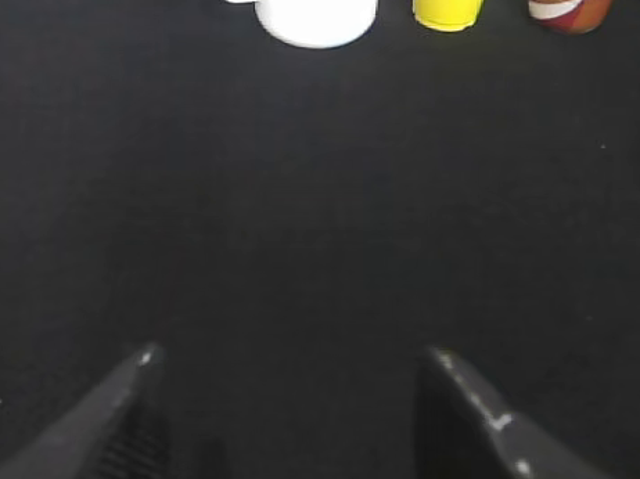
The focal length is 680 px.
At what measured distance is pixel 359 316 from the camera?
12.95 inches

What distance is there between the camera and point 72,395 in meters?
0.291

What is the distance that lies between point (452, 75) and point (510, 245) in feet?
0.486

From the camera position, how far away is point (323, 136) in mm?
411

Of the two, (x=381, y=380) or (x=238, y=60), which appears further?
(x=238, y=60)

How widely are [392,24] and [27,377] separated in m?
0.348

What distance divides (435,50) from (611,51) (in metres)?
0.124

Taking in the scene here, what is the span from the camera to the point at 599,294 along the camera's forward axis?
0.348 m

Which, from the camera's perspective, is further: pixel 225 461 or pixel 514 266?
pixel 514 266

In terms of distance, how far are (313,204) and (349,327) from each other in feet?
0.264

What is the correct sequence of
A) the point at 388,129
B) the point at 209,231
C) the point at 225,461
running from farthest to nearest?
1. the point at 388,129
2. the point at 209,231
3. the point at 225,461

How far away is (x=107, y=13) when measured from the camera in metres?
0.483

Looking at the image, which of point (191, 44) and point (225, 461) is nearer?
point (225, 461)

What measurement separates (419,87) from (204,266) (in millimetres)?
199

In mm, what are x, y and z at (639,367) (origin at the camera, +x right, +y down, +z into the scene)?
(143, 57, 323)

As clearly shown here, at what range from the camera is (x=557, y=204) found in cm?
38.7

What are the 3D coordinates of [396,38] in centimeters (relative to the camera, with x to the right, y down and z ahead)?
(5.5, -14.4, 48.5)

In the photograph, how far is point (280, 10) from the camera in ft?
1.498

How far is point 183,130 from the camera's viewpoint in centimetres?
40.6

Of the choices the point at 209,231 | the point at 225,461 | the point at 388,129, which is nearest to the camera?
the point at 225,461

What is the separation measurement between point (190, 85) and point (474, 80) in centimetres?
18.8

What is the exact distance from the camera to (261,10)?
472 millimetres

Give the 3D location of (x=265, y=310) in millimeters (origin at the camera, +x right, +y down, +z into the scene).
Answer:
(-26, 34, 327)
